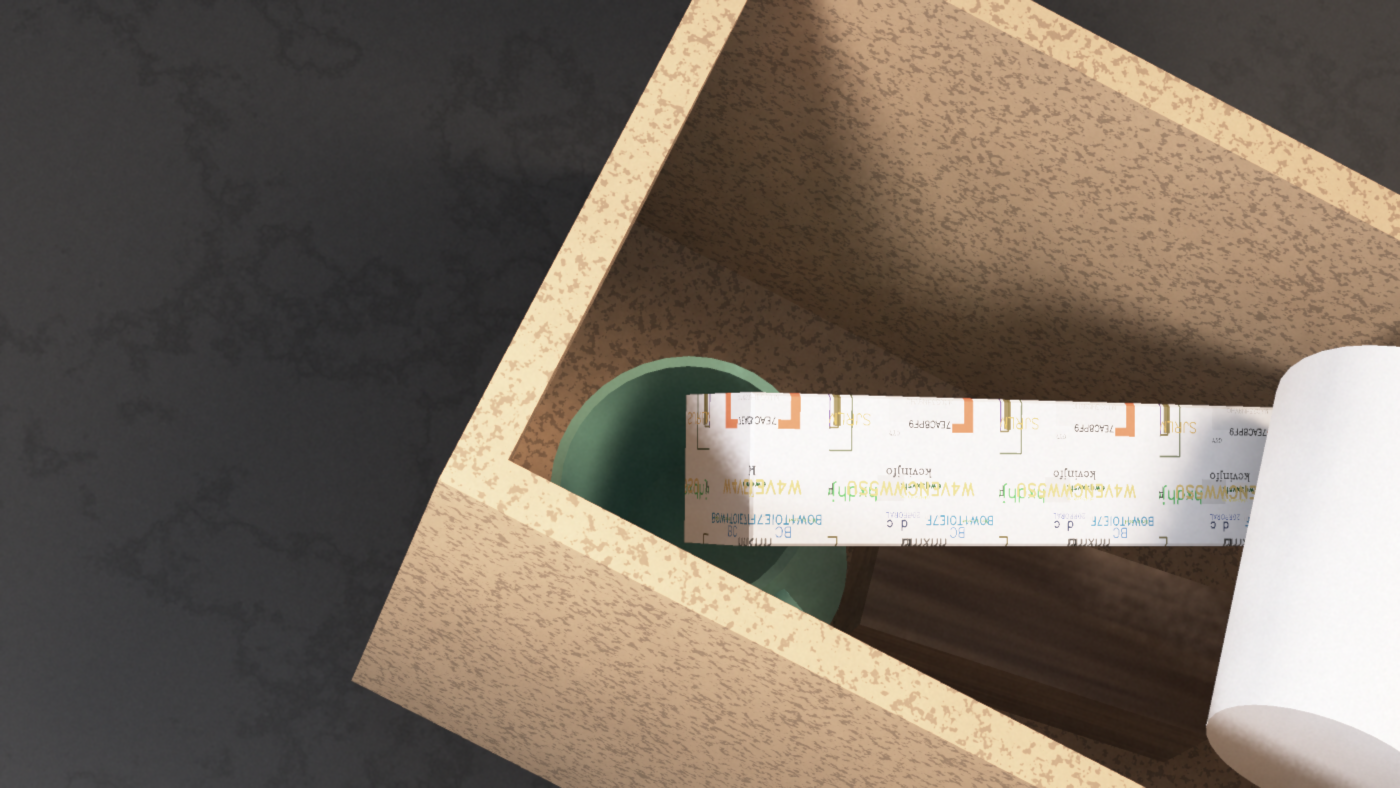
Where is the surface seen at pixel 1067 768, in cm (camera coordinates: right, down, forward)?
(9.1, 9.3, 68.7)

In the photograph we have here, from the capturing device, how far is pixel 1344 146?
102.2 cm

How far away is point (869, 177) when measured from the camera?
852 mm

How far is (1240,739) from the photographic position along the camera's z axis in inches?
29.22

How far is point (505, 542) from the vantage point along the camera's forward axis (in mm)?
695

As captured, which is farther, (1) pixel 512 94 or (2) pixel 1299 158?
(1) pixel 512 94

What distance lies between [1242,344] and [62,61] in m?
0.399

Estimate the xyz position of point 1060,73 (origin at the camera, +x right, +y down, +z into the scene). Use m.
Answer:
(0.099, -0.088, 0.757)

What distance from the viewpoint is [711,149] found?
2.888 feet

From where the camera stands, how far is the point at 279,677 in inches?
34.43

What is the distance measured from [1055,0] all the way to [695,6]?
31.5 cm

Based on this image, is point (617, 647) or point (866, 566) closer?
point (617, 647)

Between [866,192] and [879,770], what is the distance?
21.1cm

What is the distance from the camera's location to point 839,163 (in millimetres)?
853

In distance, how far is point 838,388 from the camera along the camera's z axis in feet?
3.098

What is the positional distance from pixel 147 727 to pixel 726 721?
0.213 meters
